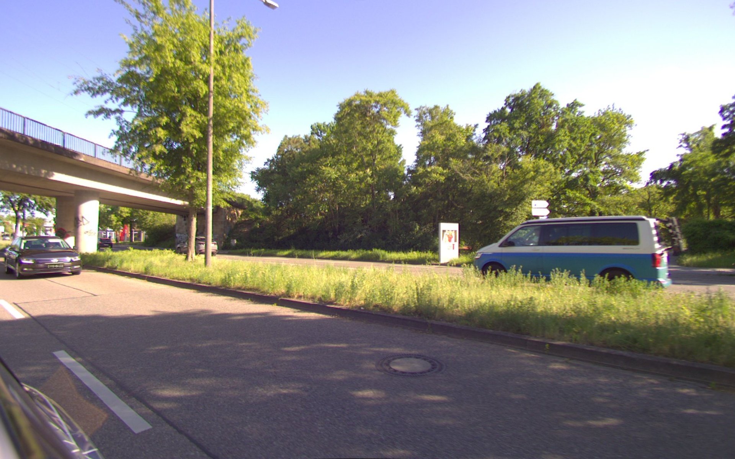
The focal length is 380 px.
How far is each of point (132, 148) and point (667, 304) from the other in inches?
681

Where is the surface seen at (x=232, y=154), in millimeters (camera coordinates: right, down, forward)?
(-5922, -3305, 17575)

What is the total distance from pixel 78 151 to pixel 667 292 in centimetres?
2676

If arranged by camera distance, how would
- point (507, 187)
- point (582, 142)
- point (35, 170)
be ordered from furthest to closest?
point (582, 142), point (507, 187), point (35, 170)

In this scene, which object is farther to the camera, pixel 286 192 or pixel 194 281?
pixel 286 192

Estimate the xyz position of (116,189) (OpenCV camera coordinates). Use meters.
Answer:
(-17.17, -2.65, 26.75)

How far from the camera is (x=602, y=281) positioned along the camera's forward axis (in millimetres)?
9292

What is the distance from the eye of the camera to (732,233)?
28.8ft

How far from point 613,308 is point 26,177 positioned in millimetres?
25355

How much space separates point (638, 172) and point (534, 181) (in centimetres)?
2026

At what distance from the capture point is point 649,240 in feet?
28.9

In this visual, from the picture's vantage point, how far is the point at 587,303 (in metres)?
6.32

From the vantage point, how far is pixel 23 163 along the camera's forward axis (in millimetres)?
19194

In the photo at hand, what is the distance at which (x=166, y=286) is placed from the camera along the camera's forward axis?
11.6 meters

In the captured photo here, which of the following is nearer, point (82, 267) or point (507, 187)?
point (82, 267)

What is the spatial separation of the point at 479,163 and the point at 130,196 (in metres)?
29.8

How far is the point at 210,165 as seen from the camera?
49.9 feet

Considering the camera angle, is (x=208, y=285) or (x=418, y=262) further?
(x=418, y=262)

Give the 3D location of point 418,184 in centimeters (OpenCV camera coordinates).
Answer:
(486, -362, 3286)

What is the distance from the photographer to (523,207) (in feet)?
89.2

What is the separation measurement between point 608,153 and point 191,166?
141 ft

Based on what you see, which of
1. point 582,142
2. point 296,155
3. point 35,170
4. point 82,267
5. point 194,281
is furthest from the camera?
point 296,155

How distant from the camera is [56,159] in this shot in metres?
20.1
